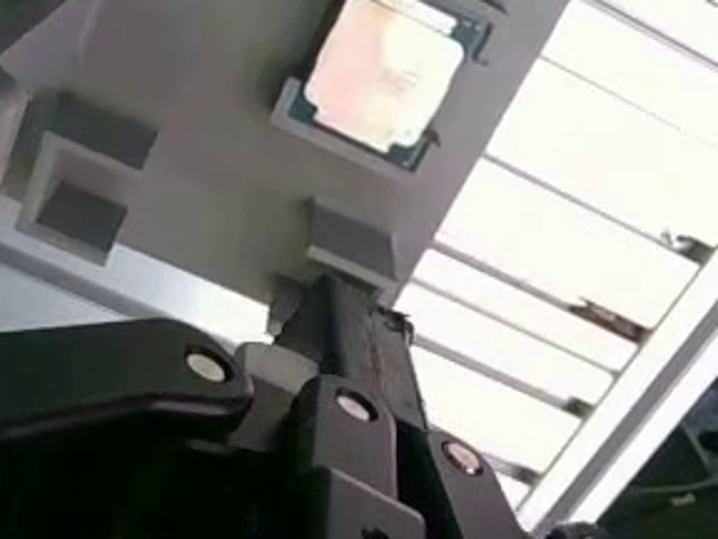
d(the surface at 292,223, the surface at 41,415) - 285 mm
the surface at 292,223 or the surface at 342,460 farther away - The surface at 292,223
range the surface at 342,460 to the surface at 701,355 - 335 mm
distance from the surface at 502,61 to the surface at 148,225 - 139 mm
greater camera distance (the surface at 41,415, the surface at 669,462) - The surface at 669,462
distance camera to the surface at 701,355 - 409 mm
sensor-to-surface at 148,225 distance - 370 mm
